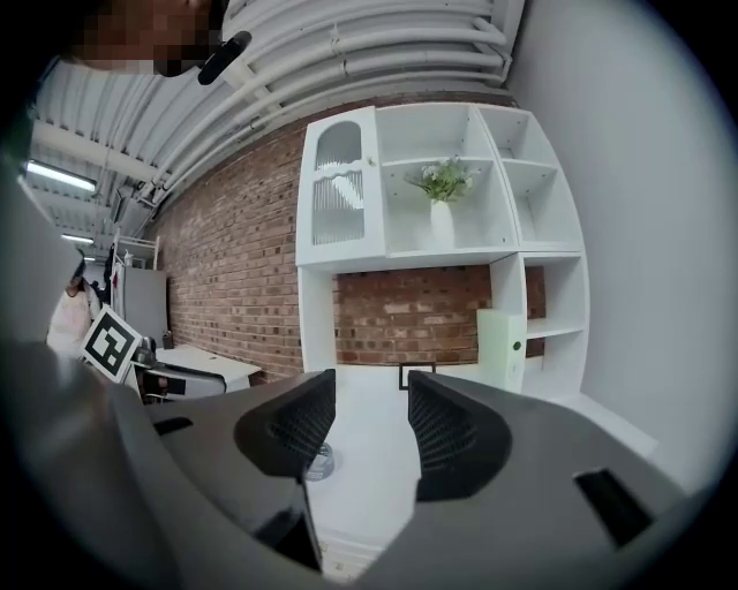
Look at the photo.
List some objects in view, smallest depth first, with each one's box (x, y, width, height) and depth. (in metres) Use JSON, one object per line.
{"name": "green leafy plant", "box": [406, 157, 68, 45], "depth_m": 0.458}
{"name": "white vase", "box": [430, 201, 25, 50], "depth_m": 0.531}

